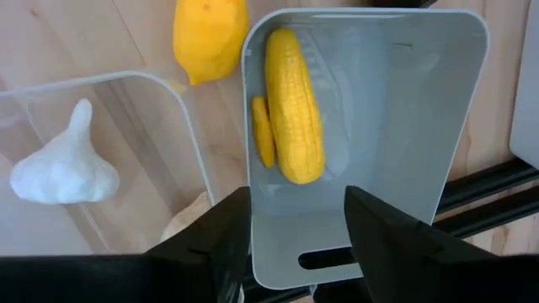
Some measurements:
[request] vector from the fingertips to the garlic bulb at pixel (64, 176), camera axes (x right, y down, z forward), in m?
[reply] [-0.142, -0.004, 0.062]
